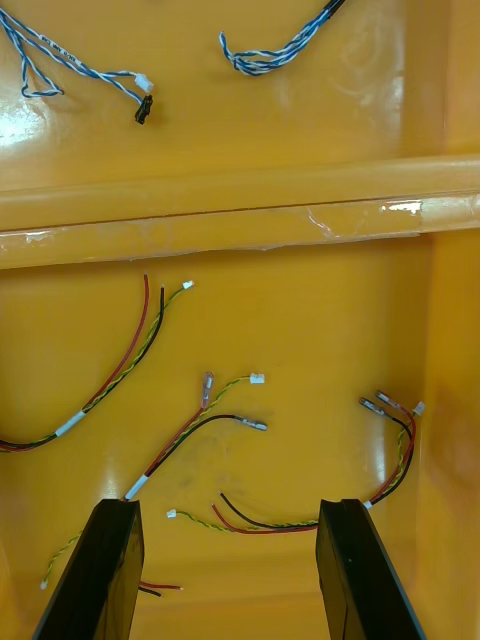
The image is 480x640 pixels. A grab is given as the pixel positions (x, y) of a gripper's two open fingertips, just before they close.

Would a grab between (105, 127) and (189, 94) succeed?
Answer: Yes

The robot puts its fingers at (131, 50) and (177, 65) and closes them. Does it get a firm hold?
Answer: No

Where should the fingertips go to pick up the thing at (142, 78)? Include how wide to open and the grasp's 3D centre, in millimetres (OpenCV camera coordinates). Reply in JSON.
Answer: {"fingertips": [[96, 111], [193, 106]], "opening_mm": 51, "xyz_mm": [-46, -111, 206]}

